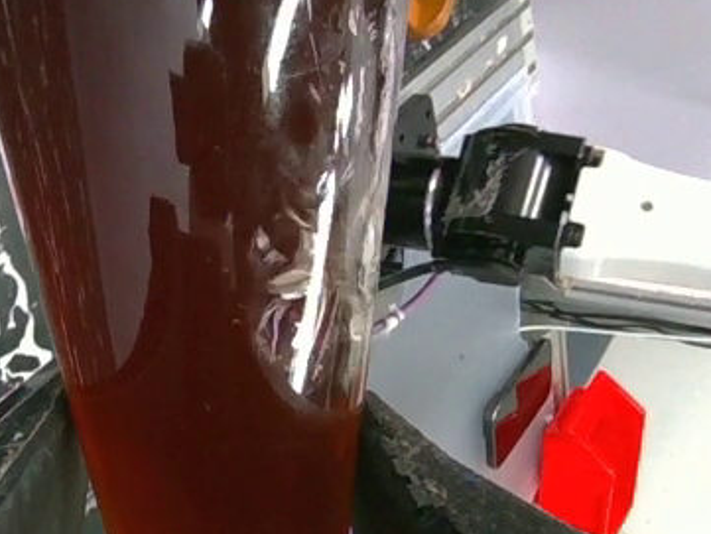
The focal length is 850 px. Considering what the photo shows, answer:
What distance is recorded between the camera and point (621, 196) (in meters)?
0.485

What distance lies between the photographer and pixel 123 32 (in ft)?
0.288

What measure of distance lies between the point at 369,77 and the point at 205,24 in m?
0.023

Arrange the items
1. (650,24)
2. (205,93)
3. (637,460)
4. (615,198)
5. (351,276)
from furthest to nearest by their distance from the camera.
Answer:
1. (637,460)
2. (650,24)
3. (615,198)
4. (351,276)
5. (205,93)

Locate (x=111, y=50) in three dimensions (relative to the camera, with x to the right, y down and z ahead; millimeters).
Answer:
(-26, -23, 89)

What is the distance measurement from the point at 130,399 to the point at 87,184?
0.029 metres

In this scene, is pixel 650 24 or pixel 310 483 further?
pixel 650 24

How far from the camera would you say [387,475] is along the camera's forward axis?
100 mm

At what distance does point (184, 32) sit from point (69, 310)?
39 mm

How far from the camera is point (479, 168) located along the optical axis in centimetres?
51.2

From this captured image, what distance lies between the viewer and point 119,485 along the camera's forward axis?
0.372 ft

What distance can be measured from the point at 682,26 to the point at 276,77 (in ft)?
2.271

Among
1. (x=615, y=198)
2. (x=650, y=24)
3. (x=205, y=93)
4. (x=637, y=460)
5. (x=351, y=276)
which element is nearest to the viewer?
(x=205, y=93)

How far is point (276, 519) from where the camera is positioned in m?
0.116

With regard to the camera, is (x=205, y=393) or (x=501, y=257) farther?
(x=501, y=257)

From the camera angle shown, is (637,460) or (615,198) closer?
(615,198)

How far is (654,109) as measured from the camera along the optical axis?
76.3 centimetres

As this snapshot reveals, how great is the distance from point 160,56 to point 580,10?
717mm

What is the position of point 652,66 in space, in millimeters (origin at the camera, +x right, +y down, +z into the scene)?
(240, -165, 743)

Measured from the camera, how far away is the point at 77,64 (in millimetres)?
89

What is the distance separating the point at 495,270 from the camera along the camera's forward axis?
20.10 inches

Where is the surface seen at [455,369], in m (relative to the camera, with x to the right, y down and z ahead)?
(0.085, 0.090, 0.770)

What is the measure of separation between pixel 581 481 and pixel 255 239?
0.933 meters
